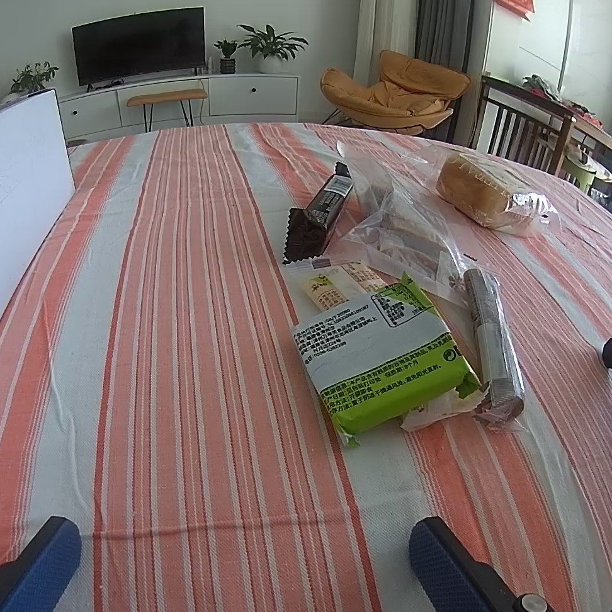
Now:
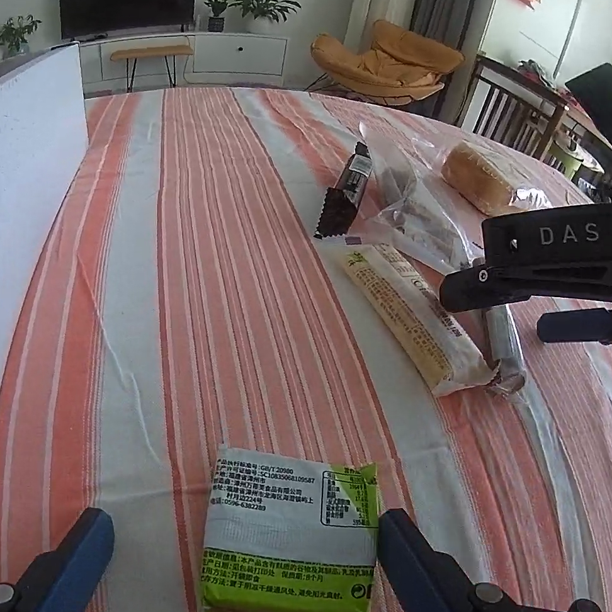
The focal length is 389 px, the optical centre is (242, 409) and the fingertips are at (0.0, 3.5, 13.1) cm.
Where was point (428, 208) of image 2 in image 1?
[408, 221]
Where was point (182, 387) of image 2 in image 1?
[116, 429]
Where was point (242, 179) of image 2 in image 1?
[216, 212]
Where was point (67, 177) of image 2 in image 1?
[45, 222]
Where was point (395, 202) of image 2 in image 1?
[368, 217]
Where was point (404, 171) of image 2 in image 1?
[384, 186]
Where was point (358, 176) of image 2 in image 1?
[333, 196]
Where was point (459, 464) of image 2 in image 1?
[436, 510]
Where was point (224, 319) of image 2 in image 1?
[171, 357]
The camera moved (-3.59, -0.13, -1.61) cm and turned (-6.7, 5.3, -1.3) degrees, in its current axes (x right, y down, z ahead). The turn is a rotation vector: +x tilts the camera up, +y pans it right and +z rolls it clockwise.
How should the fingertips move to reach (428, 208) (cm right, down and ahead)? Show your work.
Match in image 1: (408, 221)
Lens distortion: too large to triangulate
Estimated depth ≈ 19.9 cm
Right of the camera ≈ 11.6 cm
Down from the camera ≈ -12.6 cm
From the fingertips = (right, down, depth) − fingertips = (11.6, -12.6, 19.9) − (0.0, 3.5, 13.1) = (11.6, -16.1, 6.8) cm
Between the fingers? no
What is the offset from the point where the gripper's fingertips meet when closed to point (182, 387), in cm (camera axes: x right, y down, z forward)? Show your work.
Match in image 1: (116, 429)
Lens distortion: small
With the camera's turn undone = (116, 429) rotated by (6.7, -5.3, 1.3) degrees = (75, 380)
Parallax in x = 75 − 182 = -107 px
Pixels from centre = 75 − 242 = -167 px
Depth = (focal length × move right − pixels from centre × move ahead) / parallax = (389 × (-3.59) − (-167) × (-1.61)) / (-107) = (-1396.51 − 268.87) / (-107) = -1665.38 / (-107) = 15.6 cm
Right of the camera = (x − centre x) × depth / focal length = (182 − 242) × 15.6 / 389 = -2.4 cm
Down from the camera = (y − centre y) × depth / focal length = (387 − 409) × 15.6 / 389 = -0.9 cm
From the fingertips = (right, down, depth) − fingertips = (-2.4, -0.9, 15.6) − (0.0, 3.5, 13.1) = (-2.4, -4.4, 2.5) cm
Between the fingers? no
